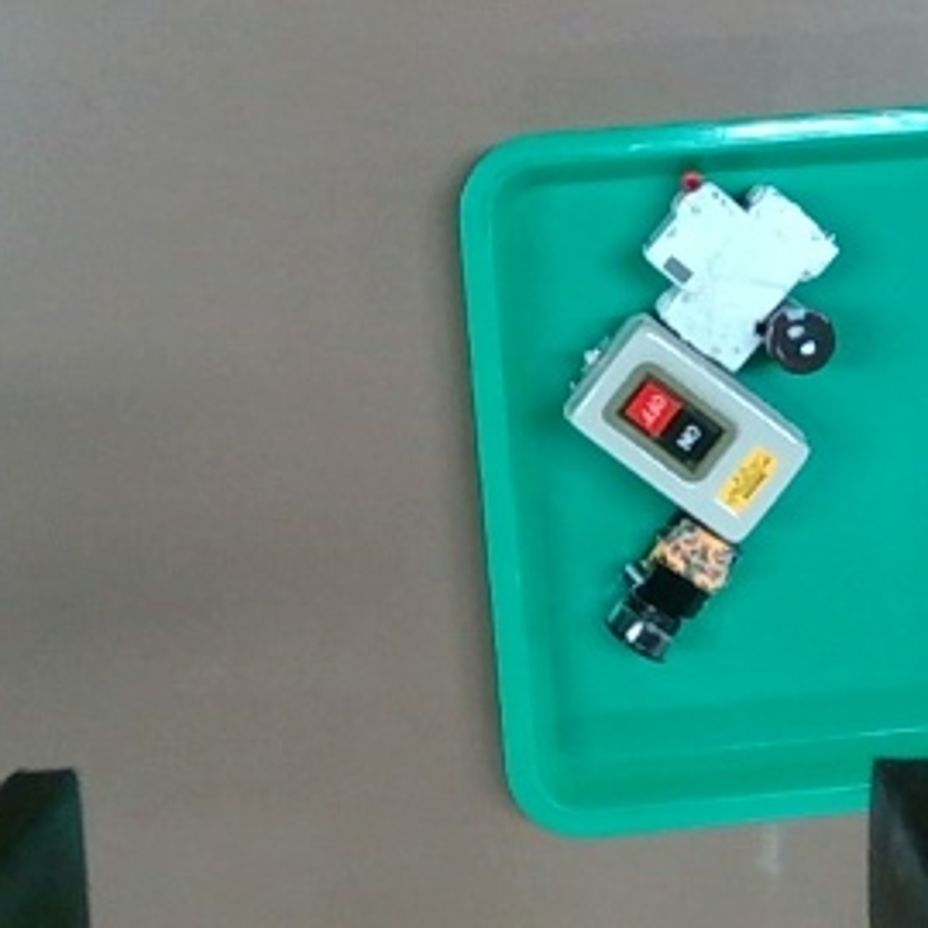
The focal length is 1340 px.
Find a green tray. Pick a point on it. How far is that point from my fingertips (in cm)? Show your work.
Where the fingertips would meet: pixel (484, 790), depth ≈ 16.4 cm
Green tray: pixel (881, 623), depth ≈ 65.1 cm
Ahead = object depth - fingertip depth = 65.1 - 16.4 = 48.7 cm
Right of the fingertips ≈ 16.4 cm
Down from the fingertips ≈ 10.3 cm
Straight-line distance = sqrt(ahead^2 + right^2 + down^2) = sqrt(48.7^2 + 16.4^2 + 10.3^2) = 52.4 cm
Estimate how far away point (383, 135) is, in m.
0.617
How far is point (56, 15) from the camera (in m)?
0.605
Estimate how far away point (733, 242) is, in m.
0.595
